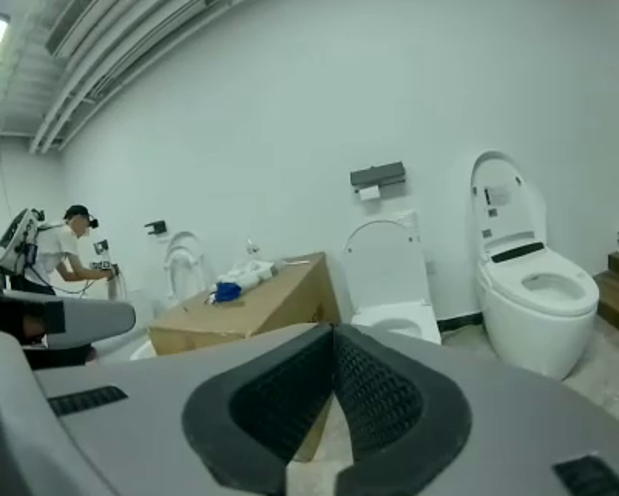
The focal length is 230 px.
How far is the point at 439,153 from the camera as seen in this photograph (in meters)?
1.053

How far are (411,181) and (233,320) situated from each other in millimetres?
1063

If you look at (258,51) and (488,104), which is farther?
(258,51)

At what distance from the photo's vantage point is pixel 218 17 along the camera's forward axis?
118.8 centimetres

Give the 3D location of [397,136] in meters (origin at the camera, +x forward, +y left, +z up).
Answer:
(1.093, -0.465, 0.586)

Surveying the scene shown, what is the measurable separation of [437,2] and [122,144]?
107.40 inches

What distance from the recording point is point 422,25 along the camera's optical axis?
857 mm

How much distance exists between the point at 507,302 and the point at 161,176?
7.627 ft

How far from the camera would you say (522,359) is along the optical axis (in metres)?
0.711

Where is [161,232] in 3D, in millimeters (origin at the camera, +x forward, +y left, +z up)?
(1819, 1241, 97)

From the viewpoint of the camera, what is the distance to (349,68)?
1.059 meters

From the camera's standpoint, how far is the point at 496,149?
0.943 meters

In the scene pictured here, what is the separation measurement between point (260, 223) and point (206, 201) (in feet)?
1.504

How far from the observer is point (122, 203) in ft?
6.320

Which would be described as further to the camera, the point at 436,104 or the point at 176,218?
the point at 176,218

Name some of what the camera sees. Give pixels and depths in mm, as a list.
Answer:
- toilet (389, 285): 1016 mm

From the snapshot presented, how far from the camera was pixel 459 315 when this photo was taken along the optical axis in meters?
1.256

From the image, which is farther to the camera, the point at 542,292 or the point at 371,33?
the point at 371,33
